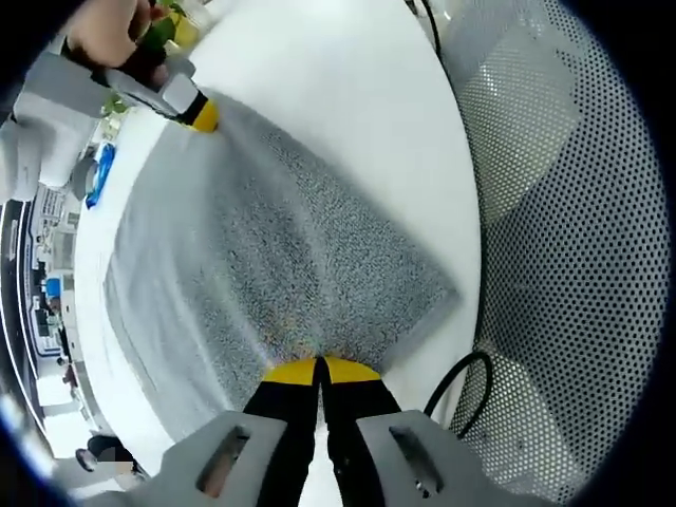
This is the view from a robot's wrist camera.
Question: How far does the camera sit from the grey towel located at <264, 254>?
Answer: 12.9 cm

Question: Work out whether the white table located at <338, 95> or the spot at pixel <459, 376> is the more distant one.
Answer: the white table located at <338, 95>

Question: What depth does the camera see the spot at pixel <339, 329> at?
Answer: 11.3 cm

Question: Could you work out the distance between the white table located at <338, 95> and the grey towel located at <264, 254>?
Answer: 12.6 cm

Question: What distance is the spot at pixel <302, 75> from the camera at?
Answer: 14.6 cm

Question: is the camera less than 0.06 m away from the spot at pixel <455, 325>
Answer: no

